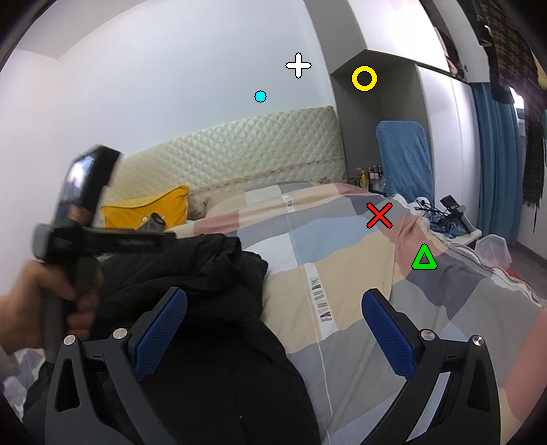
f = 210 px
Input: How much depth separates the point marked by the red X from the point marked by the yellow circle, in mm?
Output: 424 mm, approximately.
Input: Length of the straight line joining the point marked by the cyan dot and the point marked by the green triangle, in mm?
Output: The distance is about 1231 mm.
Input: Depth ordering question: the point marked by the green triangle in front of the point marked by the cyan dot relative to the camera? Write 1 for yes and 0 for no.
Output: 1
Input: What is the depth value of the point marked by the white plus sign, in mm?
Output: 1076 mm, roughly.
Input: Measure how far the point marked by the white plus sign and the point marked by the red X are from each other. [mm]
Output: The distance is about 1142 mm.
